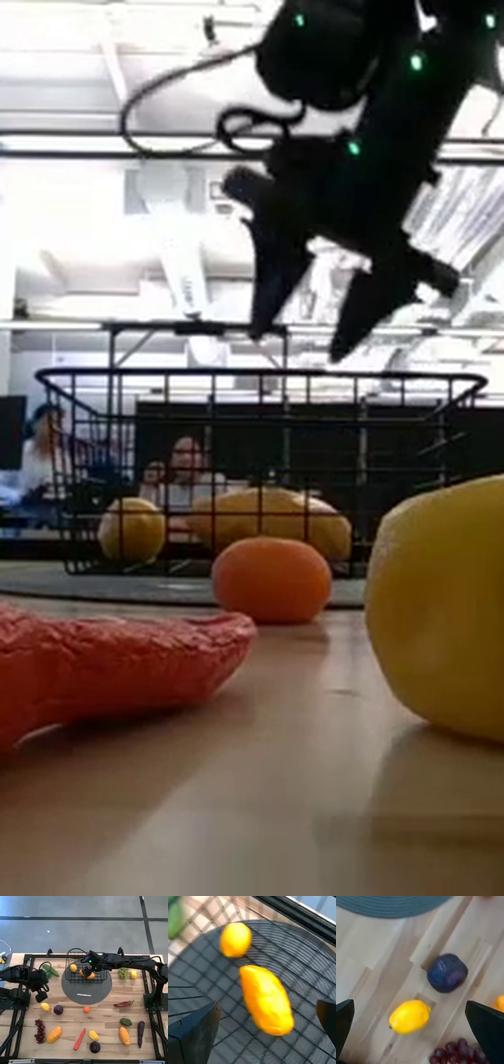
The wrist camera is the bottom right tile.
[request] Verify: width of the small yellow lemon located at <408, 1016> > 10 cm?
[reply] No.
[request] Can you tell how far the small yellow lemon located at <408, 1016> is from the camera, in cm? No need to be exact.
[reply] 23
